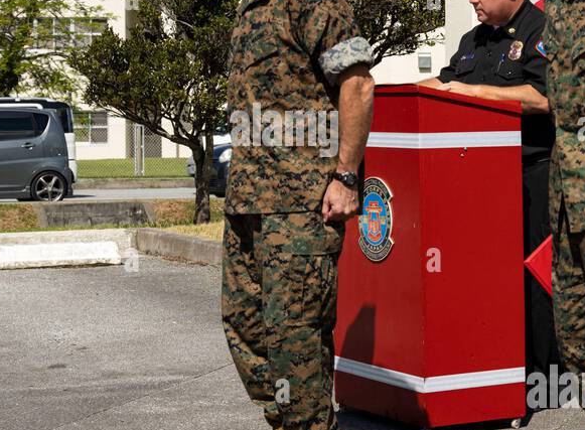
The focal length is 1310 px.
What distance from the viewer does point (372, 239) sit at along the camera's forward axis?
595cm

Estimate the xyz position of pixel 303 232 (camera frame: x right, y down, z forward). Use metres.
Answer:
(0.04, 0.06, 4.75)

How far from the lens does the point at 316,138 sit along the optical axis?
189 inches

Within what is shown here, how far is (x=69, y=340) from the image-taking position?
28.0ft

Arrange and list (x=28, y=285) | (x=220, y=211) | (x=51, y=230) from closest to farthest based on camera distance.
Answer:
1. (x=28, y=285)
2. (x=51, y=230)
3. (x=220, y=211)

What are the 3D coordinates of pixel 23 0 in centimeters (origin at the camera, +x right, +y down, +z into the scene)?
(-716, -571, 3477)

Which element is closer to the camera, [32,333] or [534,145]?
[534,145]

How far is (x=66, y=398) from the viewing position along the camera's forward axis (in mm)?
6874

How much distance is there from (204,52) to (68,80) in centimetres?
1801

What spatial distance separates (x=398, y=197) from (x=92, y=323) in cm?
394

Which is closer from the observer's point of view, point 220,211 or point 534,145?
point 534,145

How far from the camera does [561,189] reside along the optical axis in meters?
4.50

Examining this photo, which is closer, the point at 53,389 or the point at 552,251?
the point at 552,251

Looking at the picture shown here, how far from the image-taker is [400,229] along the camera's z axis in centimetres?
577

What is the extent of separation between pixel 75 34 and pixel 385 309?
29940 mm

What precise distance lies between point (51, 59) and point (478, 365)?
30.3 metres

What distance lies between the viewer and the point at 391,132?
228 inches

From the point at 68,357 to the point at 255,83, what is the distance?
3.63 metres

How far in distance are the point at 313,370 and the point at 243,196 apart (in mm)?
683

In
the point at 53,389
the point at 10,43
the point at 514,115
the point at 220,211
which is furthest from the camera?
the point at 10,43

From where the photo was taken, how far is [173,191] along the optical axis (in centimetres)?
2747

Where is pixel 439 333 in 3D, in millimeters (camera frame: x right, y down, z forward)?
(634, 512, 5681)

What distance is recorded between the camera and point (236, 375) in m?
7.37
